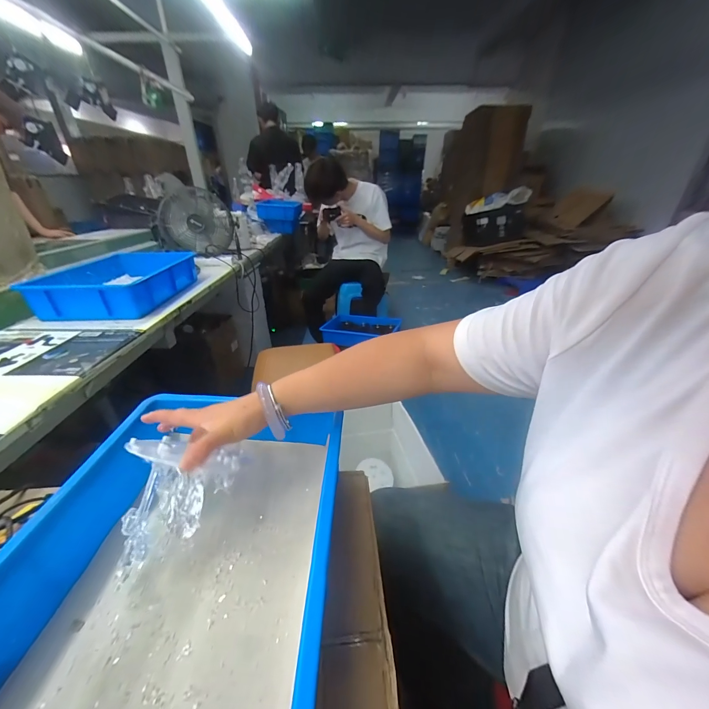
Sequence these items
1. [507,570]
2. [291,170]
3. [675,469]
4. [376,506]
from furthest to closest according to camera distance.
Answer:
[291,170] > [376,506] > [507,570] > [675,469]

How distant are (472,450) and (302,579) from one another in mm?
1070

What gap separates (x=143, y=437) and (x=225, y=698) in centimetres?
25.9

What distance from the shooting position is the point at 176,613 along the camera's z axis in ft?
0.936

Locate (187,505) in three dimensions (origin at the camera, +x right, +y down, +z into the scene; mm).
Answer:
(-166, 150, 298)

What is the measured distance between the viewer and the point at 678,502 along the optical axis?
157 millimetres

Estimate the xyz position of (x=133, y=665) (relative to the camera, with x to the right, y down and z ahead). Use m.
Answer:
(-0.187, 0.264, 0.256)

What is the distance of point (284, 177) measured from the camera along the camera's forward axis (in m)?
2.158

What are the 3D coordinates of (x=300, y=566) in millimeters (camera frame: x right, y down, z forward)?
(-58, 227, 322)

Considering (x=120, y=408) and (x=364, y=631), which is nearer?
(x=364, y=631)

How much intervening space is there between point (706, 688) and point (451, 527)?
366 mm

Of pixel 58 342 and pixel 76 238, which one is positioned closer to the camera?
pixel 58 342

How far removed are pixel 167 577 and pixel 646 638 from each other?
1.241 ft

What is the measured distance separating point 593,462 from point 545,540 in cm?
6.4

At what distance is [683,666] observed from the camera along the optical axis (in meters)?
0.126

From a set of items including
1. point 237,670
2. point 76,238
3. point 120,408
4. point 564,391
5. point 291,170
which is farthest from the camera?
point 291,170

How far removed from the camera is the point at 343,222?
1.625m

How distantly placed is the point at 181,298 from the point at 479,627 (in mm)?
949

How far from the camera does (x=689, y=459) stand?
15.6cm

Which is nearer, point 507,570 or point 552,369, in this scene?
point 552,369

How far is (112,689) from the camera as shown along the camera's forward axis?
24.3 centimetres

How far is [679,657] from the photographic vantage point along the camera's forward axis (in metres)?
0.128

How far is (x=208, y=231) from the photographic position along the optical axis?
1205 millimetres
